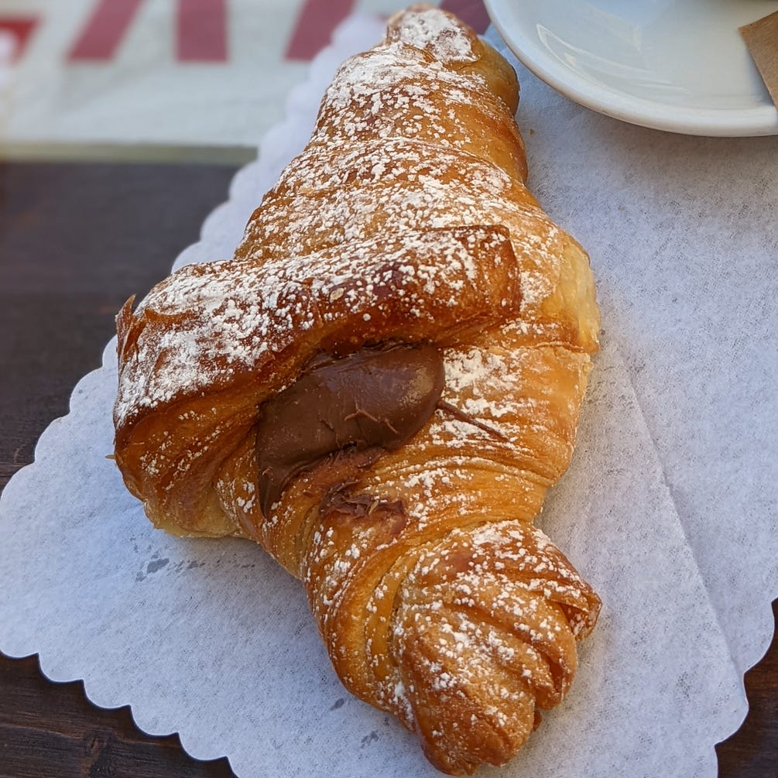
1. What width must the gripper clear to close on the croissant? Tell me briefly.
The croissant: about 8.6 centimeters.
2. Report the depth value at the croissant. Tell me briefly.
Maybe 31.5 centimeters.
